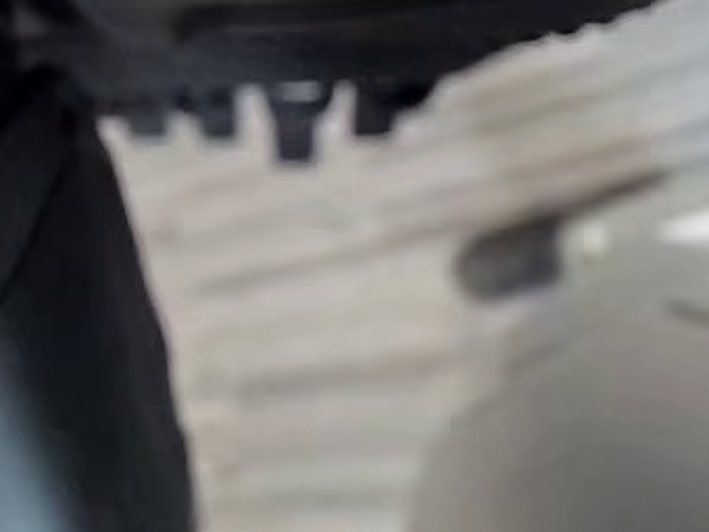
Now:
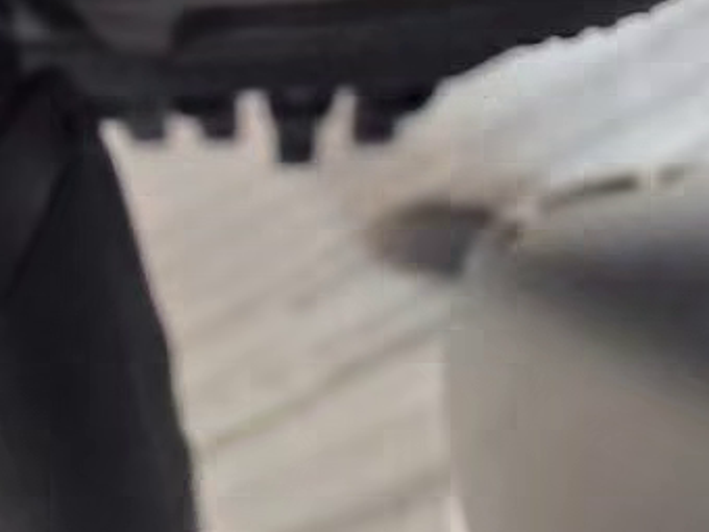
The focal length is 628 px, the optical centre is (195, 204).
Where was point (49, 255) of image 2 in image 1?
on the gripper
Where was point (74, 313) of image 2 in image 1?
on the gripper
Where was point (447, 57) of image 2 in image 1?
on the gripper
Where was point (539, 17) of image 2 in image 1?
on the gripper
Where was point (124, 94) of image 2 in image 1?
on the gripper
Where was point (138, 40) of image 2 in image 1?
on the gripper
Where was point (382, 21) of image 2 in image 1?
on the gripper
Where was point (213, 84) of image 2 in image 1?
on the gripper
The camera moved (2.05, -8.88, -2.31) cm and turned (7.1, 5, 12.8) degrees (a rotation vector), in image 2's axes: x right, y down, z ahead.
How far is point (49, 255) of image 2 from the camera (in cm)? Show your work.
In image 1: it moves with the camera, so can't triangulate
Depth: about 6.2 cm
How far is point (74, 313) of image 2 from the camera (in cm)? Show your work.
In image 1: it moves with the camera, so can't triangulate
Depth: about 6.5 cm
